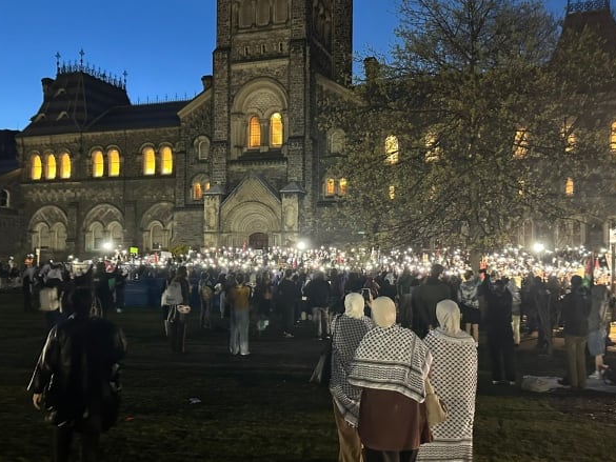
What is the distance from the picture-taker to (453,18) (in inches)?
690

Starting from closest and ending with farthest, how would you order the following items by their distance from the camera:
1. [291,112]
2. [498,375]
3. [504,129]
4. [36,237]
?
[498,375] < [504,129] < [291,112] < [36,237]

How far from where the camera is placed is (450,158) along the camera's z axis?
16970mm

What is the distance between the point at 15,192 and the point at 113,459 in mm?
49394

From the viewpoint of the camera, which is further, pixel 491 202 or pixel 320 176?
pixel 320 176

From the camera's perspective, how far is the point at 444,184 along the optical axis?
56.0 feet

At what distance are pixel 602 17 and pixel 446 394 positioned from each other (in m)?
37.9

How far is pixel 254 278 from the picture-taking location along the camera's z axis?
23955 millimetres

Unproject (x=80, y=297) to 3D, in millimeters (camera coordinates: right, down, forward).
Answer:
(-1839, 537, 5016)

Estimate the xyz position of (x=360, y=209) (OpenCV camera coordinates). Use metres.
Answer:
(1.68, -0.67, 19.34)

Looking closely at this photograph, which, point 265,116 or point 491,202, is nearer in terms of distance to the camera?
point 491,202

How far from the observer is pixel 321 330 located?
645 inches

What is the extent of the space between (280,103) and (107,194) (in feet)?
55.0

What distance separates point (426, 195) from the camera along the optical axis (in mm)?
17494

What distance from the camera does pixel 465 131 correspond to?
54.0 feet

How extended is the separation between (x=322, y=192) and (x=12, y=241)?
93.1ft

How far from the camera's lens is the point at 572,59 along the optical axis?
17.6 m

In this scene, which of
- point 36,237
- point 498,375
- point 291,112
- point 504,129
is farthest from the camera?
point 36,237

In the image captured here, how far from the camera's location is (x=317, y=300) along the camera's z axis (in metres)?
16.4

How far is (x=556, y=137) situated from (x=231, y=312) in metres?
10.8

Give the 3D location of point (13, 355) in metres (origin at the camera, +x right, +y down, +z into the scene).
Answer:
(-6.25, 2.64, 13.21)

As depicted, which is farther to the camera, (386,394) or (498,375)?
(498,375)

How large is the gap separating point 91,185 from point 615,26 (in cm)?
3815
